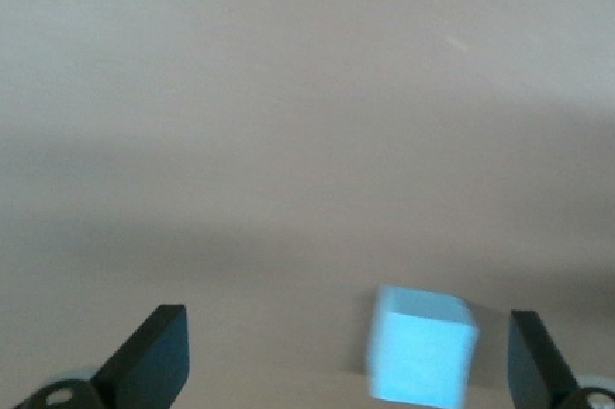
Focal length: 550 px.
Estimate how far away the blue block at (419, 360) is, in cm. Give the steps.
Physical size ≈ 7.7 cm
Endpoints: (412, 403), (431, 292)
Size in pixels = √((431 - 412)² + (403 - 292)²) = 113 px
Depth = focal length × physical size / size in pixels = 550 × 7.7 / 113 = 37.5 cm
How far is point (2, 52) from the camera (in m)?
0.395
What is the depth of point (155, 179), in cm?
40.4
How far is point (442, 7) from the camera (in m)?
0.407
